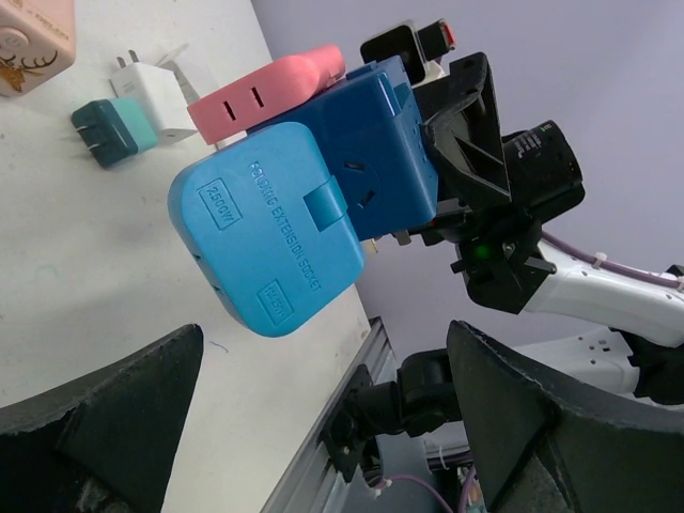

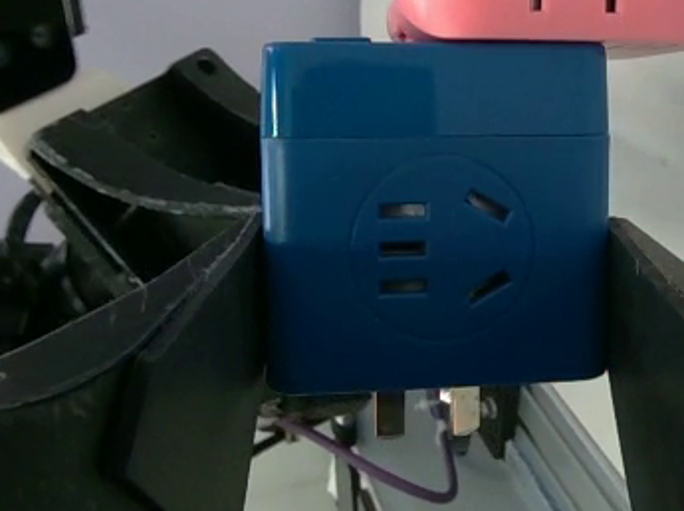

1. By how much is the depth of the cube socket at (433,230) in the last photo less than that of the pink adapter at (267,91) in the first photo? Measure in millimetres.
20
